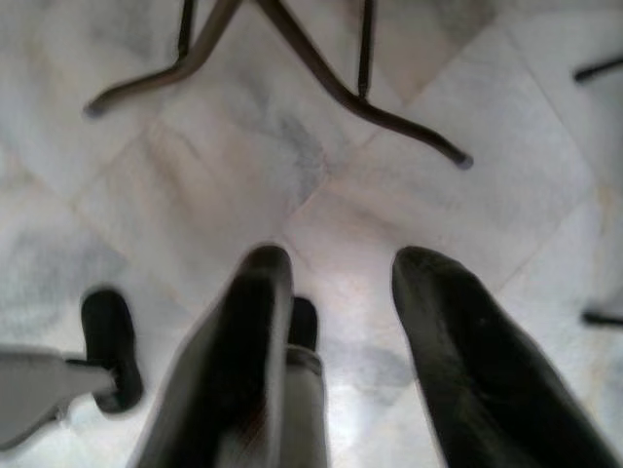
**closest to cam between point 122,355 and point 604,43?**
point 122,355

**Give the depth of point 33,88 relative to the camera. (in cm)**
68.2

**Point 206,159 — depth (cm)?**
67.4

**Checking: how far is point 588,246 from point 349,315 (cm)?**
43.7

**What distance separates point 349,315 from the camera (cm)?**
64.9

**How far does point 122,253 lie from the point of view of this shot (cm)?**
64.9

